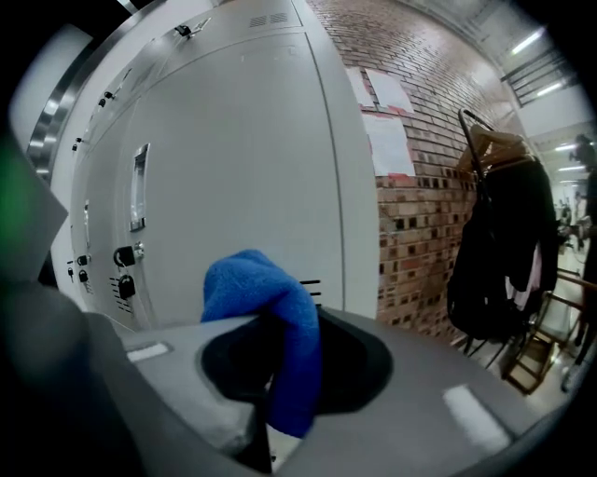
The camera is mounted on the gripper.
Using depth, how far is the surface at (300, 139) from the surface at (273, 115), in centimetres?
3.6 cm
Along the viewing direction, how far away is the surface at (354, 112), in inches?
3.9 in
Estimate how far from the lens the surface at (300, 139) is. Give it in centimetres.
10.4 cm
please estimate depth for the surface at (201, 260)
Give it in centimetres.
12.1 cm
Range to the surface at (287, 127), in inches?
4.1 in
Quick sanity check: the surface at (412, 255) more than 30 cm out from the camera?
yes
